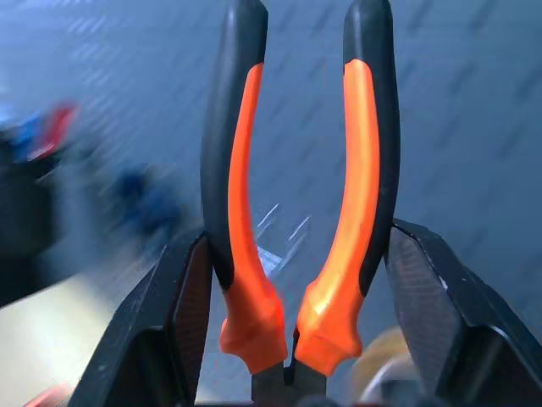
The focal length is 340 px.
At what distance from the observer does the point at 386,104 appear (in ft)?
0.28

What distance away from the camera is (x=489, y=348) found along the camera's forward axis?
2.40 inches

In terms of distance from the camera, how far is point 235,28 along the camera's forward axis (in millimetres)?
83

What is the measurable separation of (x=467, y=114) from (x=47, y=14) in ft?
1.39

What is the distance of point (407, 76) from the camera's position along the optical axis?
0.17 metres

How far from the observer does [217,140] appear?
0.08 meters

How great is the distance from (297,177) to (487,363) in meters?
0.17

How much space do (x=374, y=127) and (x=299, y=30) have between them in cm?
13.8

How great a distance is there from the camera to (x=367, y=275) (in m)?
0.09

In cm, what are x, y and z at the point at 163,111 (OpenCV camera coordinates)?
(-9.4, -8.4, 29.9)

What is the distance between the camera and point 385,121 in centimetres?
8.5

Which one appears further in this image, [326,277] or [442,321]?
[326,277]

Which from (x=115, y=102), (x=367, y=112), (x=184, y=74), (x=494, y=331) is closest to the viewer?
(x=494, y=331)

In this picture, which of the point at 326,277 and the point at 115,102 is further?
the point at 115,102

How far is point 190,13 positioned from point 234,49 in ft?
0.65

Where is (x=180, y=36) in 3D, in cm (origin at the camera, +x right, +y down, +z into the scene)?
(-6.8, -13.0, 25.7)

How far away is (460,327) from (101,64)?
0.38 meters

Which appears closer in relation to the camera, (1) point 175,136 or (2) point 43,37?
(1) point 175,136

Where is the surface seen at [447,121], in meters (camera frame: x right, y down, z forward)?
(0.089, -0.041, 0.165)

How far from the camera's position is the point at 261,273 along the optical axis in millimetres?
90

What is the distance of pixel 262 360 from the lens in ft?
0.30

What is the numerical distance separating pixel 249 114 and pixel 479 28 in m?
0.13

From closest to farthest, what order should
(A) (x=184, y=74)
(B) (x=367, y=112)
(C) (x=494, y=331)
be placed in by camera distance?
(C) (x=494, y=331)
(B) (x=367, y=112)
(A) (x=184, y=74)
